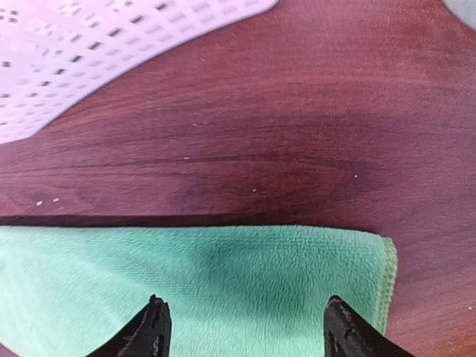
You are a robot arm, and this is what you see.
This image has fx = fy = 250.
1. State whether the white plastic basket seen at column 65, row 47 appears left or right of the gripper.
From the hand's current position, the white plastic basket seen at column 65, row 47 is to the left.
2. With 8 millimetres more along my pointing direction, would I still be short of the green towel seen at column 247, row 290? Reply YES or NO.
YES
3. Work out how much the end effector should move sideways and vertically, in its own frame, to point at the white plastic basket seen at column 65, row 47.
To line the gripper up with the white plastic basket seen at column 65, row 47 in its own frame, it should move 67 millimetres to the left and 103 millimetres up.
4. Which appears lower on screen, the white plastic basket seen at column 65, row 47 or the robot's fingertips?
In the photo, the robot's fingertips appear lower than the white plastic basket seen at column 65, row 47.
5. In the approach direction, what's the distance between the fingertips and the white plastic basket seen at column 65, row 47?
Moving straight along its axis, the tool tip reaches the level of the white plastic basket seen at column 65, row 47 after 19 millimetres.
